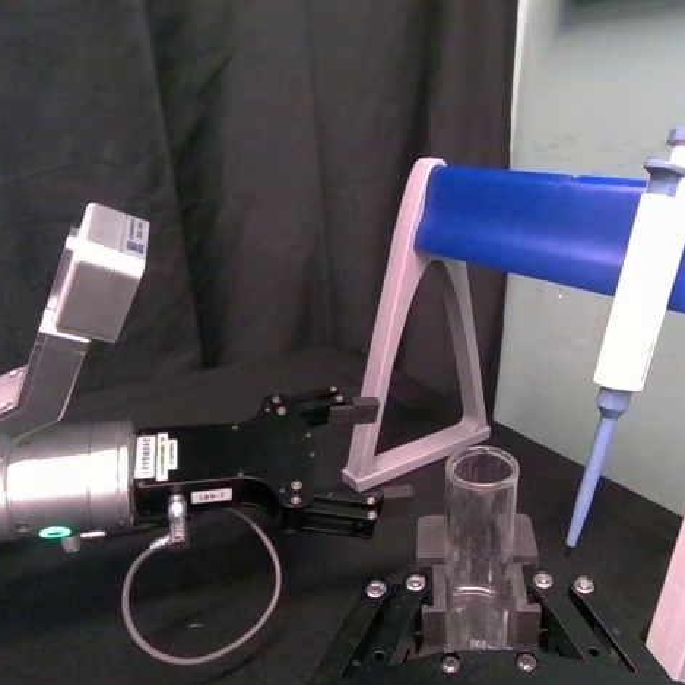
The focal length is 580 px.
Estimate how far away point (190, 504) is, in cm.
31.9
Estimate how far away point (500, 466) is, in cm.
14.2
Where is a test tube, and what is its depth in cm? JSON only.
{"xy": [481, 471], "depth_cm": 14.3}
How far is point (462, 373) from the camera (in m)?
0.58
